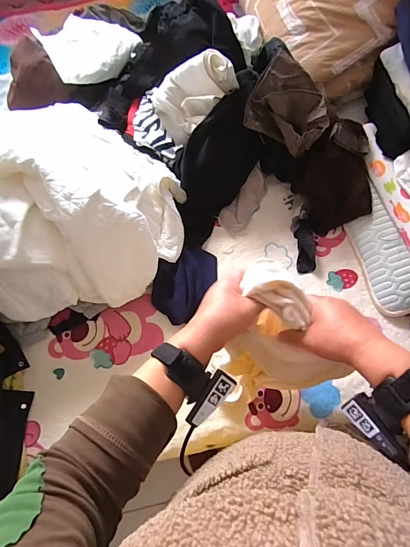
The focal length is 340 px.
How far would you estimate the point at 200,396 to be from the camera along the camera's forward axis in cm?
38.8

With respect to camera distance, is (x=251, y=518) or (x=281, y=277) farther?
(x=281, y=277)

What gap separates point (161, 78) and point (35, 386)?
89.9 cm

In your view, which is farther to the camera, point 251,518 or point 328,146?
point 328,146

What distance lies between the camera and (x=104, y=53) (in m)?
1.049

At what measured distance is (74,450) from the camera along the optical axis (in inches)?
12.26

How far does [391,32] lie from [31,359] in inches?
50.01

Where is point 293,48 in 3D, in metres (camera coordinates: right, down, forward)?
(0.249, -0.634, 0.955)

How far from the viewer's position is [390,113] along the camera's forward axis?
90.2cm

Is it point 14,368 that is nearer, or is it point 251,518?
point 251,518

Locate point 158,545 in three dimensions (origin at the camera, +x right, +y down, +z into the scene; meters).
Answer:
(-0.028, 0.161, 0.201)

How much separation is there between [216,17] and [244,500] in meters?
1.065

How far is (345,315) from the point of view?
400 millimetres

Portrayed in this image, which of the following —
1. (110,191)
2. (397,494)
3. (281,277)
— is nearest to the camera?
(397,494)

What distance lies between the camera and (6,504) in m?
0.278

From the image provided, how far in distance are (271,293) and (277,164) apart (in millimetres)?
702

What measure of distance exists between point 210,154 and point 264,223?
264 mm

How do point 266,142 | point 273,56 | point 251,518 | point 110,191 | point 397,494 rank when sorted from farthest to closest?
point 266,142
point 273,56
point 110,191
point 397,494
point 251,518

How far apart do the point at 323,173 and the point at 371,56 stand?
0.365 meters

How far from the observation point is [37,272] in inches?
30.31

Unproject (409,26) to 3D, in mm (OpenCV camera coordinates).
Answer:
(484, -585, 804)

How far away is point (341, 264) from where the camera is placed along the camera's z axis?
98.2cm

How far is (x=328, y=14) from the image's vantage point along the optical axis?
91.1cm
